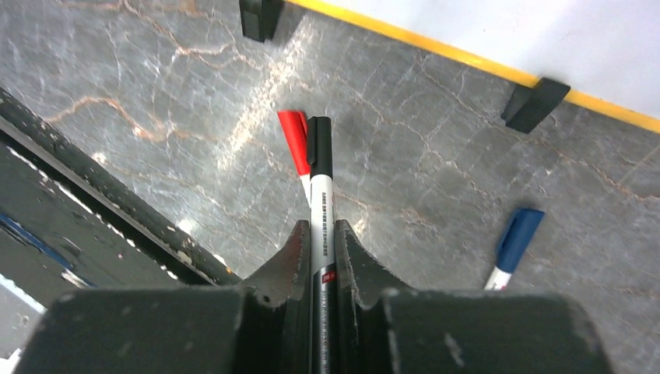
* **the marker located at (525, 220) left or right of hand:** right
* **the marker located at (525, 220) ahead of fingertips along the approach axis:** 1.1 inches
